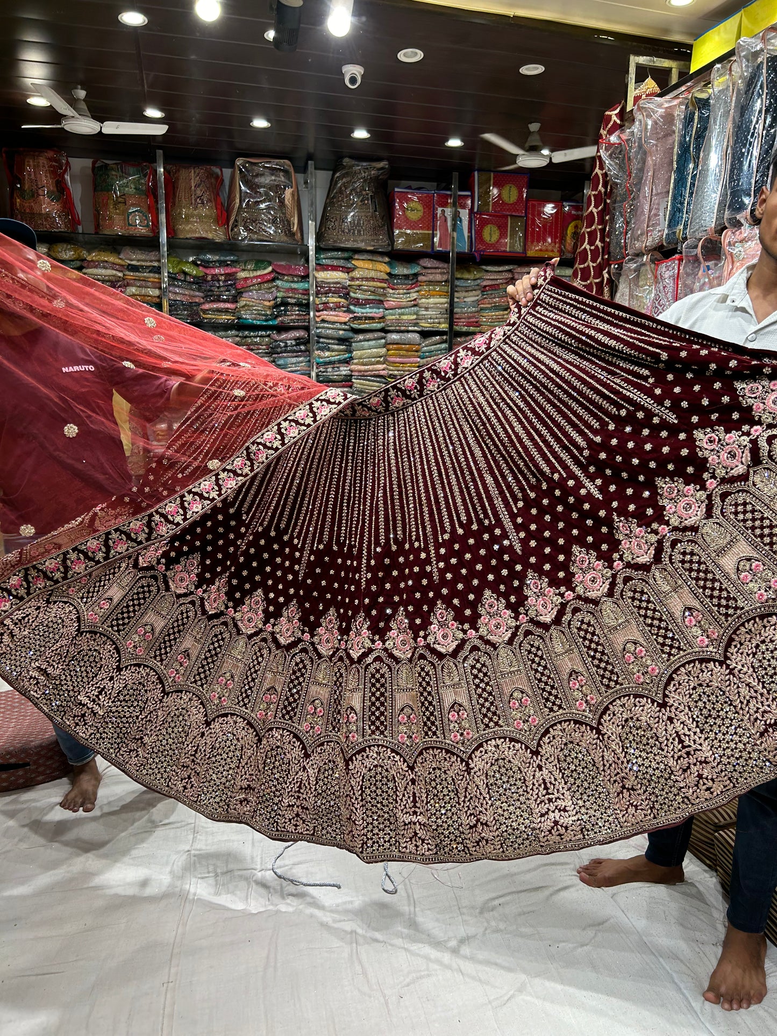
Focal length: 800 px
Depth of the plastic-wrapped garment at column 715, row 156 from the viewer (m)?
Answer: 3.48
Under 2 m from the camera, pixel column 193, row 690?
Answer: no
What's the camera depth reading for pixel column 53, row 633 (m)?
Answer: 2.65
